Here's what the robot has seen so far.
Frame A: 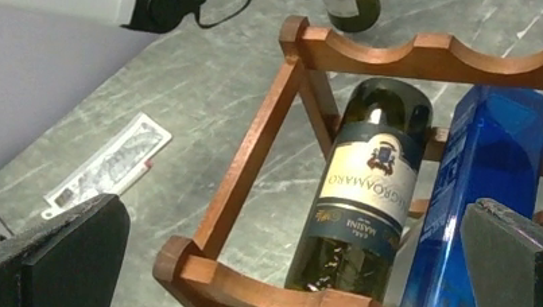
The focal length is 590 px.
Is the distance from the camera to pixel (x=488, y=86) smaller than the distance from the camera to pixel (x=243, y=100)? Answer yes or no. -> yes
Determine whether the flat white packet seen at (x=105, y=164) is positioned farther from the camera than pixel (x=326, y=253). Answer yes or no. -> yes
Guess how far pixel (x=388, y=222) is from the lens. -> about 43.2 cm
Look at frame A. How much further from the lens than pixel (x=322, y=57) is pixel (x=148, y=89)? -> about 43.3 cm
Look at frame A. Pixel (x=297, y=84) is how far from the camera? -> about 46.5 cm
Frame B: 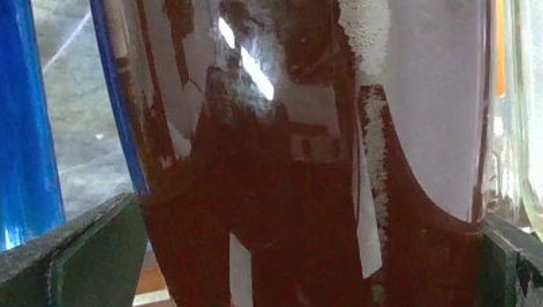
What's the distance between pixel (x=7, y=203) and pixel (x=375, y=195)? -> about 13.1 cm
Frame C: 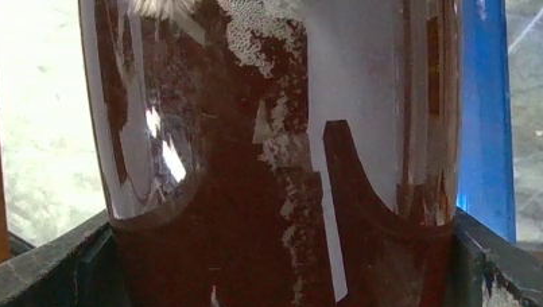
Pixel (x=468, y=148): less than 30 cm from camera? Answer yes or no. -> yes
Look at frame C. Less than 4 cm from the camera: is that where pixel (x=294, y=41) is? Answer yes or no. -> no
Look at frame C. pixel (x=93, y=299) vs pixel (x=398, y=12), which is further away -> pixel (x=93, y=299)
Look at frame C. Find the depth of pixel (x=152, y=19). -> about 9.0 cm
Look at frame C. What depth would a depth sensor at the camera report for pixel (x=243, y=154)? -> about 8.9 cm
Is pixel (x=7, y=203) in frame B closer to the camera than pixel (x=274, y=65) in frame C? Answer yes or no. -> no
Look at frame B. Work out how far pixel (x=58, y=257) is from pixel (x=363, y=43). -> about 6.5 cm
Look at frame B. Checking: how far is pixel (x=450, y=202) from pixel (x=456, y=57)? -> about 2.5 cm
